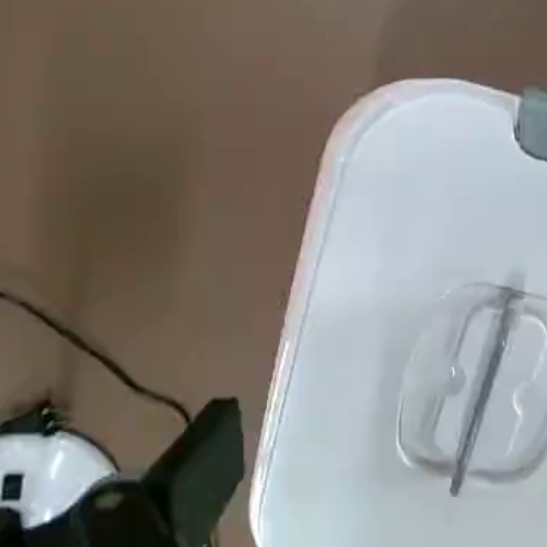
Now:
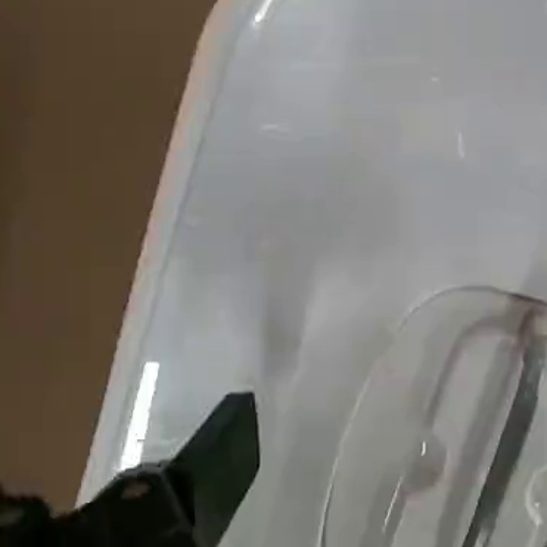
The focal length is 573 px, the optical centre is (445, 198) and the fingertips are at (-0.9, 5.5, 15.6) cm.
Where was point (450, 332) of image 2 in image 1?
[465, 307]
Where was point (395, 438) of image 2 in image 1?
[437, 366]
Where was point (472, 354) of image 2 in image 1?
[478, 319]
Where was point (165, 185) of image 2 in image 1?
[306, 249]
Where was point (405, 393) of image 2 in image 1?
[441, 341]
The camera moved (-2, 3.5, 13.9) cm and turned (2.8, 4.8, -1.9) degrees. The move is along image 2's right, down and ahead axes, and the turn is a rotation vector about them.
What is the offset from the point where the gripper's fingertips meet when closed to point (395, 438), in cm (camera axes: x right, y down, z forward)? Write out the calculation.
Match in image 1: (437, 366)
Lens distortion: small
With the camera's turn undone = (437, 366) rotated by (-2.8, -4.8, 1.9) degrees = (382, 397)
Disparity in y = 397 - 438 = -41 px
Pixels from centre = 397 - 198 = 199 px
Depth = (focal length * move down - pixels from centre * move ahead) / disparity = (573 * 3.5 - 199 * 13.9) / (-41) = (2005.5 - 2766.1) / (-41) = -760.6 / (-41) = 18.6 cm
Right of the camera = (x - centre x) * depth / focal length = (395 - 445) * 18.6 / 573 = -1.6 cm
Down from the camera = (y - centre y) * depth / focal length = (438 - 198) * 18.6 / 573 = 7.8 cm
From the fingertips = (right, down, depth) - fingertips = (-1.6, 7.8, 18.6) - (-0.9, 5.5, 15.6) = (-0.7, 2.3, 3.0) cm
If I closed now, would that point be between the fingertips? no
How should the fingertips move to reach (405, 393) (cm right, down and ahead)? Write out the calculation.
Match in image 1: (441, 341)
Lens distortion: small, but the point shifts too little to triangulate reliably
Depth by eye: about 17.8 cm
Right of the camera = (x - centre x) * depth / focal length = (405 - 445) * 17.8 / 573 = -1.2 cm
Down from the camera = (y - centre y) * depth / focal length = (393 - 198) * 17.8 / 573 = 6.1 cm
From the fingertips = (right, down, depth) - fingertips = (-1.2, 6.1, 17.8) - (-0.9, 5.5, 15.6) = (-0.3, 0.6, 2.2) cm
If I closed now, would that point be between the fingertips? no
